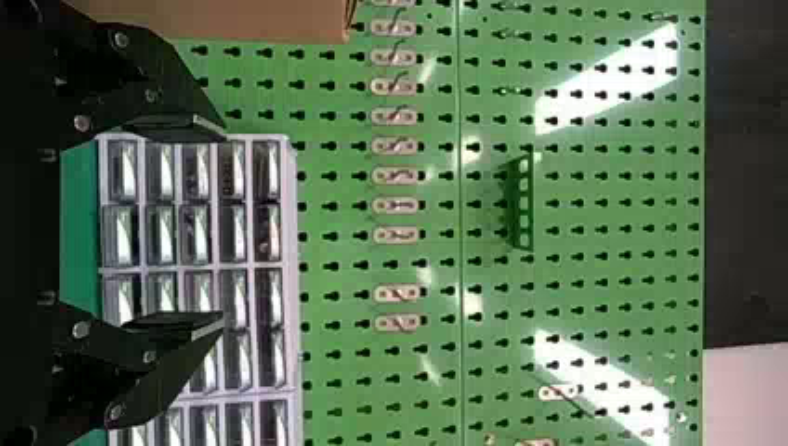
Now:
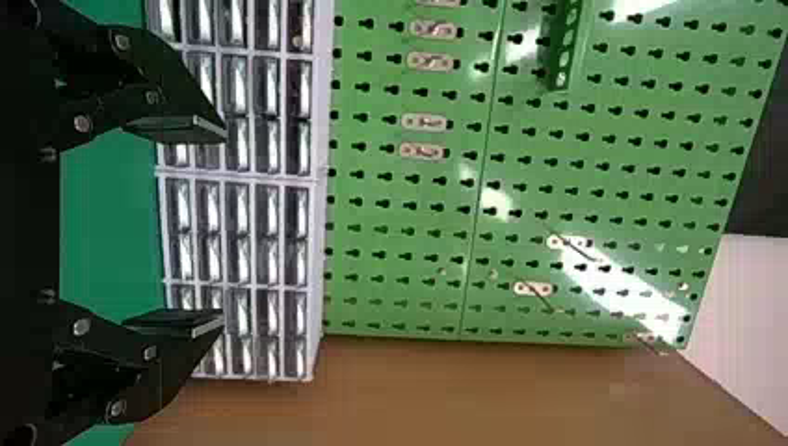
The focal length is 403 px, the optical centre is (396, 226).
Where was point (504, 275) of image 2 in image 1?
[501, 438]
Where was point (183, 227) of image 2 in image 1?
out of view
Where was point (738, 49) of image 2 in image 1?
[669, 191]
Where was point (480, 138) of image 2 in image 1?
[455, 301]
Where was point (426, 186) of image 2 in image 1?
[407, 357]
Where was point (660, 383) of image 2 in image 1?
out of view
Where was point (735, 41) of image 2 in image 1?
[664, 186]
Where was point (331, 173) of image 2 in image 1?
[306, 358]
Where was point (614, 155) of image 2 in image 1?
[585, 298]
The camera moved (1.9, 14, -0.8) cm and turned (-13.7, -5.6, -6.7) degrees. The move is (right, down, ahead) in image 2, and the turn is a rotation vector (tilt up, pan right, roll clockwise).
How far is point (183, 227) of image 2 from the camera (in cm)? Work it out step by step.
Match in image 1: out of view, so can't triangulate
Depth by eye ≈ 61.3 cm
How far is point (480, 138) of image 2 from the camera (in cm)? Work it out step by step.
Match in image 1: (455, 301)
Lens distortion: small
Corrected for the turn = (455, 301) rotated by (13.7, 5.6, 6.7) degrees = (491, 213)
Parallax in y = 213 − 138 = 75 px
Pixels from centre = 213 − 226 = -13 px
Depth = (focal length × move down − pixels from centre × move ahead) ÷ parallax = (403 × 14 − (-13) × (-0.8)) ÷ 75 = (5642 − 10.4) ÷ 75 = 5631.6 ÷ 75 = 75.1 cm
